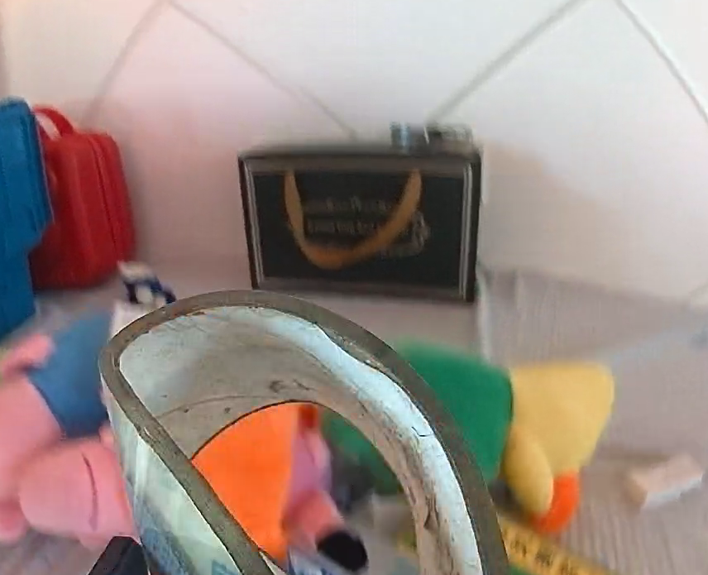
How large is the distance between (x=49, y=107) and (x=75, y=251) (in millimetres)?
253

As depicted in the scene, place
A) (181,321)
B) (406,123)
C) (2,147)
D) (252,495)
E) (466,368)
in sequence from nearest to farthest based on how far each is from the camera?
(181,321), (252,495), (466,368), (2,147), (406,123)

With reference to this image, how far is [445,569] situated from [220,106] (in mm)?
706

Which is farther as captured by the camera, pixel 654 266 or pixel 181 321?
pixel 654 266

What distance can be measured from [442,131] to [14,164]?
0.50 m

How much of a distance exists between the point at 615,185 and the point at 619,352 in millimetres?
241

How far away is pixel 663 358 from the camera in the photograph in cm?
48.8

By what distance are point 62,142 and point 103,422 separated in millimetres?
501

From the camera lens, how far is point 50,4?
0.65 metres

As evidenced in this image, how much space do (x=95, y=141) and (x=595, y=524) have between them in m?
0.73

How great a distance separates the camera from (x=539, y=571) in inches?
8.11

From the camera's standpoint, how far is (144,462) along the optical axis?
0.267 feet

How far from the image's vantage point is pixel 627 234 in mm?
628

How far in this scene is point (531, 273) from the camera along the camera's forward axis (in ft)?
2.24

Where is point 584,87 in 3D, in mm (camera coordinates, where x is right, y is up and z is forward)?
(294, 269, 574)

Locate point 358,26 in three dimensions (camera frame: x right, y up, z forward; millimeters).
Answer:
(15, 345, 609)

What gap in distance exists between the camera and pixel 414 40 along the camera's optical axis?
60.2cm

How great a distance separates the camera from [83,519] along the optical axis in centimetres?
23.2

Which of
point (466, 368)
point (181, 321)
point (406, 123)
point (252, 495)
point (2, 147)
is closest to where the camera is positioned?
point (181, 321)

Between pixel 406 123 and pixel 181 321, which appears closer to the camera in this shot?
pixel 181 321

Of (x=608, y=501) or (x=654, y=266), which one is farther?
(x=654, y=266)

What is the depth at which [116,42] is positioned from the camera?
66.8cm

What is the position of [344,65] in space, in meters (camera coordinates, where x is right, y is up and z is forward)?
(-0.005, 0.296, 0.633)
